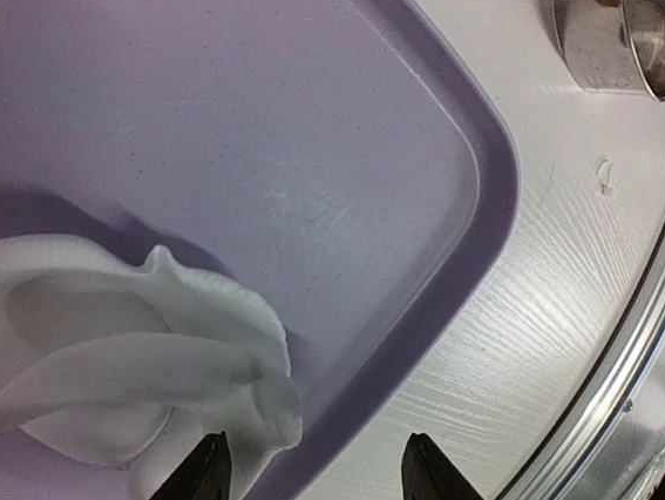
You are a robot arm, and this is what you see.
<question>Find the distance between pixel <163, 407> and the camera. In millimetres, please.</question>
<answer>98</answer>
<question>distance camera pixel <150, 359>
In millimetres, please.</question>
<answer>84</answer>
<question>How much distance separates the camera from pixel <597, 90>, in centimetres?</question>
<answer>14.5</answer>
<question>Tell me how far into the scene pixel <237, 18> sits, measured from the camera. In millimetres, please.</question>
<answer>88</answer>
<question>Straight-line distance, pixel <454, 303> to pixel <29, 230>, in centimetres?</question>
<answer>13.1</answer>
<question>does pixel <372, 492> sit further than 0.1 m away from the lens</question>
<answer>yes</answer>
